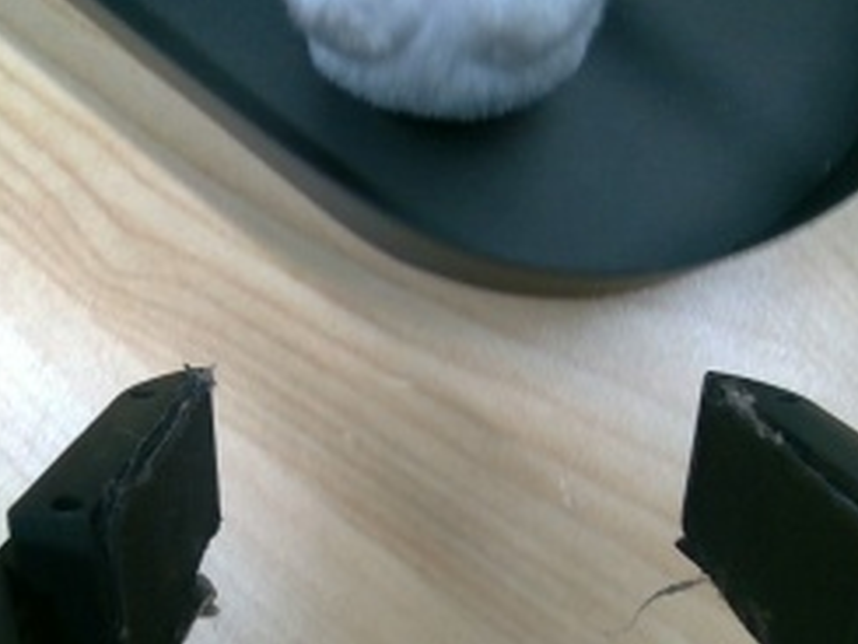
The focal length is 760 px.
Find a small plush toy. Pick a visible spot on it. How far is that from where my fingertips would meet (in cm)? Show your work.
Where the fingertips would meet: pixel (451, 439), depth ≈ 11.2 cm
Small plush toy: pixel (446, 47), depth ≈ 13.2 cm
Ahead = object depth - fingertip depth = 13.2 - 11.2 = 2.0 cm
Right of the fingertips ≈ 0.1 cm
Down from the fingertips ≈ -6.7 cm
Total distance = sqrt(ahead^2 + right^2 + down^2) = sqrt(2.0^2 + 0.1^2 + (-6.7)^2) = 7.0 cm
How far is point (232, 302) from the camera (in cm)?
15.9
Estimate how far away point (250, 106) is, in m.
0.157
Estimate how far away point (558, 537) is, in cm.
15.8
